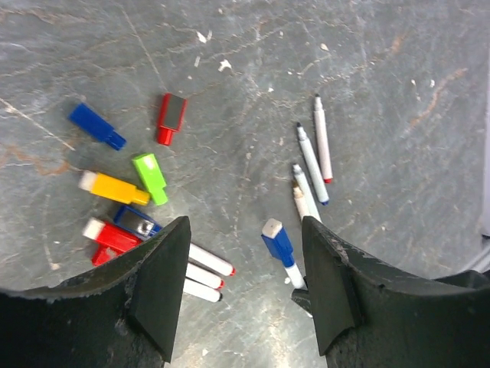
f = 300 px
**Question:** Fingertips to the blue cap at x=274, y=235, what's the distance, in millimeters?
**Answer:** Approx. 49 mm

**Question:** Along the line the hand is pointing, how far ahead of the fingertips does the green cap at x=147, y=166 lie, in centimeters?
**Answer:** Approx. 5.1 cm

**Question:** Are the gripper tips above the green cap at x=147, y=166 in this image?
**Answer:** No

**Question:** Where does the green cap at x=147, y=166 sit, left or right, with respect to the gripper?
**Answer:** Left

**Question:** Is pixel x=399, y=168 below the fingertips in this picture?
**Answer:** No

